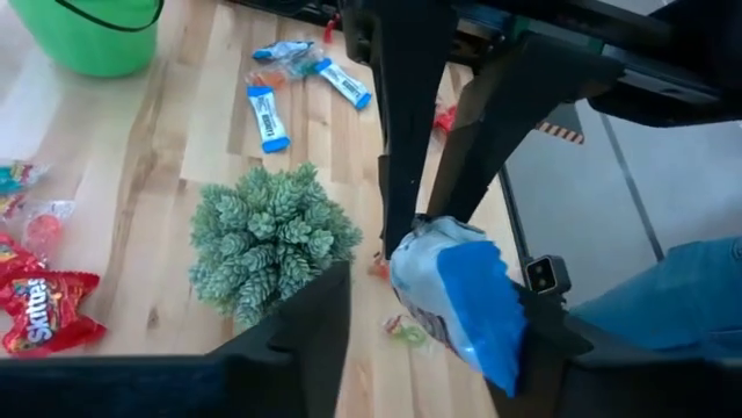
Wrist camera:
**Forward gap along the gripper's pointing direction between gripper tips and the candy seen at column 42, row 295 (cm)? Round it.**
About 16 cm.

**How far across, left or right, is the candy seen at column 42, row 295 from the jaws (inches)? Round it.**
11 in to the left to line up with the candy seen at column 42, row 295.

